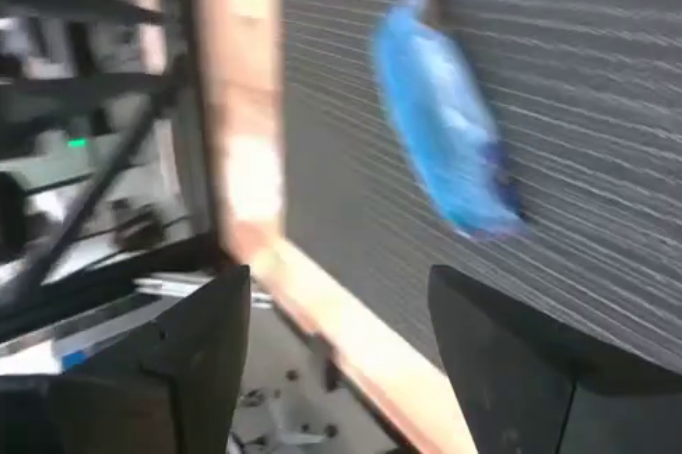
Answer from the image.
gripper opening for the blue bar at (443, 119) (cm): 4.1
approx. length of the blue bar at (443, 119) (cm): 12.0
estimated depth of the blue bar at (443, 119) (cm): 20.2
